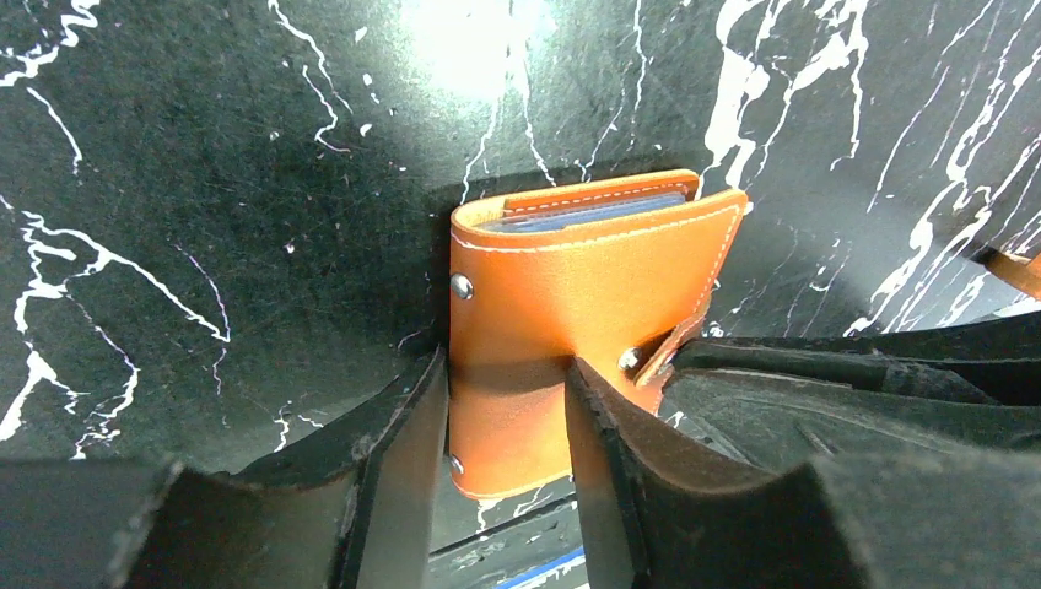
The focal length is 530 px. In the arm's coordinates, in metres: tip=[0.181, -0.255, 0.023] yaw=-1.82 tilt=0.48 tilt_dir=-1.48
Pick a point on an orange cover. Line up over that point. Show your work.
Orange cover: pixel (591, 291)
Where the gripper would land: (502, 362)
Error right in the image ≈ 0.019 m
Error up in the image ≈ 0.027 m
Image right, in the arm's axes = (cos(yaw), sin(yaw)) = (cos(-1.82), sin(-1.82)) = (-0.247, -0.969)
Image up, in the arm's axes = (-sin(yaw), cos(yaw)) = (0.969, -0.247)
Move = error right · image right + error up · image up = 0.019 · (-0.247, -0.969) + 0.027 · (0.969, -0.247) = (0.021, -0.025) m
Target = tip + move = (0.181, -0.255) + (0.021, -0.025) = (0.202, -0.280) m
Length of the move = √(0.021² + (-0.025)²) = 0.033 m
Lined up before moving (within 0.02 m)? 0.033 ≥ 0.02, so no
